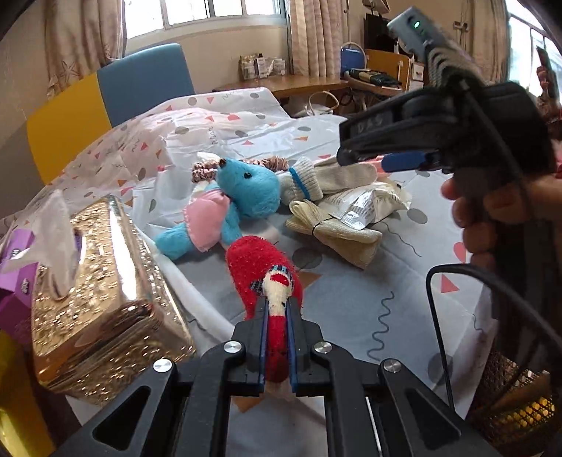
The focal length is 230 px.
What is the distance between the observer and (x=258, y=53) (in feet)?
3.636

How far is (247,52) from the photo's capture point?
42.13 inches

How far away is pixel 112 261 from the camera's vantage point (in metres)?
0.118

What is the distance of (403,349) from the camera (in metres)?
0.154

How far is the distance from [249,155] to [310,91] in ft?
2.189

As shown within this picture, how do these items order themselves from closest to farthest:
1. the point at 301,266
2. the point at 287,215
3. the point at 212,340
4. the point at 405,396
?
the point at 405,396 → the point at 212,340 → the point at 301,266 → the point at 287,215

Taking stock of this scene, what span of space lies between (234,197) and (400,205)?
20.3 cm

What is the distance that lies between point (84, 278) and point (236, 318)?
13.5 centimetres

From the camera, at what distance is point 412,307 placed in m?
0.181

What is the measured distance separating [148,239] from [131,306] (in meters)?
0.181

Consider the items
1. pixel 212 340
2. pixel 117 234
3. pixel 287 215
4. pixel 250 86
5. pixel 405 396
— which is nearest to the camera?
pixel 405 396

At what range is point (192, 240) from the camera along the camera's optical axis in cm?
22.4

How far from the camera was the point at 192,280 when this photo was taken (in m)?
0.227

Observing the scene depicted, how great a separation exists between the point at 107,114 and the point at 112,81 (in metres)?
0.147

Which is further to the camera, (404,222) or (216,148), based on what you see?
(216,148)

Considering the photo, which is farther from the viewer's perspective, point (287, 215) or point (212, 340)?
point (287, 215)

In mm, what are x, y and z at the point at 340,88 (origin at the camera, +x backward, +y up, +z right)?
(-949, 707, 300)

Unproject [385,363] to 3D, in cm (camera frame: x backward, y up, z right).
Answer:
(-5.9, -4.3, 3.5)

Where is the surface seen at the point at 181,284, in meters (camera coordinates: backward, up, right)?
(-0.196, -0.052, -0.095)

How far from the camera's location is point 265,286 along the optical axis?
4.59 inches

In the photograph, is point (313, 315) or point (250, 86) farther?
point (250, 86)

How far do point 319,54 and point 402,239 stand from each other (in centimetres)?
141.0

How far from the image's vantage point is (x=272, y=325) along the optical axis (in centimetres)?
9.4
